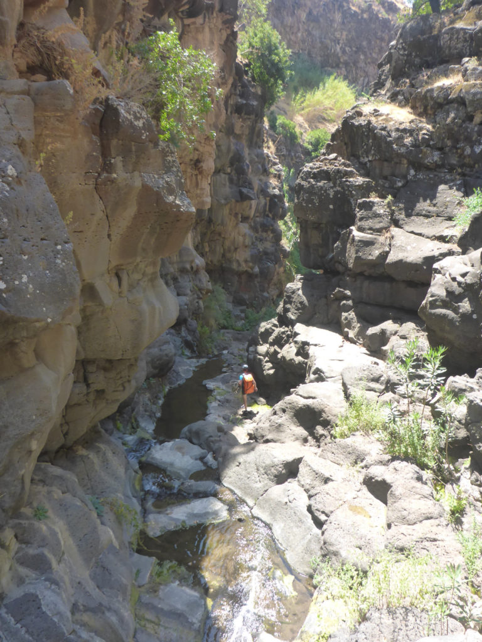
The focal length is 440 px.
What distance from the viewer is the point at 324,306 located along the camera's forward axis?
12820 mm

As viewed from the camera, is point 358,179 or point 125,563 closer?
point 125,563

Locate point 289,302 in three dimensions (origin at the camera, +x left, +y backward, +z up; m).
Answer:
(-1.48, -13.41, 0.56)

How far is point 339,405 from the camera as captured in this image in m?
8.69

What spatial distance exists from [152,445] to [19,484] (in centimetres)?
525

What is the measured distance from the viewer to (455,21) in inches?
549

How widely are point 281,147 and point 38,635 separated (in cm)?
3382

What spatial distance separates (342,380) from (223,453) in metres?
2.94

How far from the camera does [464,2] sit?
14.6 m

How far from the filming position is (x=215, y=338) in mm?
19438

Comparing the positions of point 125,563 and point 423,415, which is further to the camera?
point 423,415

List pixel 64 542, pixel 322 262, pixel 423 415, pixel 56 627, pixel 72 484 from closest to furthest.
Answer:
pixel 56 627 → pixel 64 542 → pixel 72 484 → pixel 423 415 → pixel 322 262

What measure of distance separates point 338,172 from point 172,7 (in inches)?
279

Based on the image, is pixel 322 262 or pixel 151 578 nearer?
pixel 151 578

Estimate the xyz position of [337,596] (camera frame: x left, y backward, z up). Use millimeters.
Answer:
(-1142, -5219, -3271)

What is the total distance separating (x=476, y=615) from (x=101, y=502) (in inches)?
186

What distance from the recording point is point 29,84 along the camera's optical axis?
458cm

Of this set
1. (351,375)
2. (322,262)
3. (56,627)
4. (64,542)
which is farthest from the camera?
(322,262)

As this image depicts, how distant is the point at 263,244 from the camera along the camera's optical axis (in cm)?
2517

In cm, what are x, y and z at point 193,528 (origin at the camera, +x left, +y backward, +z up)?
(75, -694, -328)

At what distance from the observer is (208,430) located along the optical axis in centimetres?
978

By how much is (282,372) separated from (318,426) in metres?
3.62

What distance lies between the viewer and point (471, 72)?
1205 centimetres
